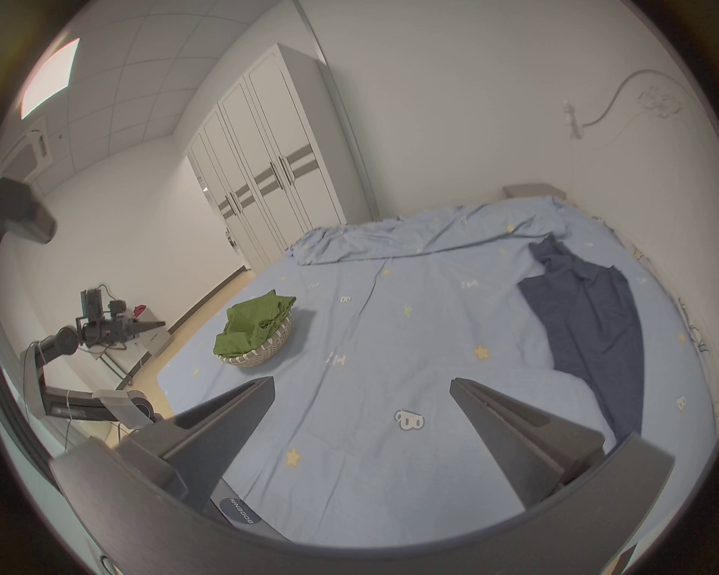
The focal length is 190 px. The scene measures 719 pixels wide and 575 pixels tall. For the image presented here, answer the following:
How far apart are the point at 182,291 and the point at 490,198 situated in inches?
170.71

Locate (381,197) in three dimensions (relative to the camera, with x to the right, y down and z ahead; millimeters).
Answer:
(218, -859, 1728)

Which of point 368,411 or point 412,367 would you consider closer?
point 368,411

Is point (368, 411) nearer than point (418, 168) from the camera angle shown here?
Yes

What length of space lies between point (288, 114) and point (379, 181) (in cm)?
94.5

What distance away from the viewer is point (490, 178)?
1240mm

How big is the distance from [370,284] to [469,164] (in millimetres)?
1393

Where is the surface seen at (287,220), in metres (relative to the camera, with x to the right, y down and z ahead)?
(-0.645, -0.614, 1.649)

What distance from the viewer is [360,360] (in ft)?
1.436

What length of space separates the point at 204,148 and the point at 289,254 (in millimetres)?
1634

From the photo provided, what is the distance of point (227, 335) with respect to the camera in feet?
1.614

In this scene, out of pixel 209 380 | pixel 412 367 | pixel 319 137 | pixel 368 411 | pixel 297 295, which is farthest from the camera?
pixel 319 137

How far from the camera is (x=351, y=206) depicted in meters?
1.519

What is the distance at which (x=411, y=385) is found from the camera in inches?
13.72

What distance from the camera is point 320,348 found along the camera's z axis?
0.507 m

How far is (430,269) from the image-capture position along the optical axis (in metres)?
0.652

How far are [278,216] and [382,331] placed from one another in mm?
1610

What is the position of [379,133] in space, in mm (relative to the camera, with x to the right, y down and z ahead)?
(180, -1295, 1359)

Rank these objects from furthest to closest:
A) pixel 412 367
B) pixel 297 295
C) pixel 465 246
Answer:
pixel 297 295
pixel 465 246
pixel 412 367

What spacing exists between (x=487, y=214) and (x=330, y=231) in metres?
0.921

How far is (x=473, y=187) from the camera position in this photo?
1344mm

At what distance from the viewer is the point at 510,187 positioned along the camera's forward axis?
117.1 centimetres

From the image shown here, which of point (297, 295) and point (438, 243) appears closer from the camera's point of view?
point (438, 243)
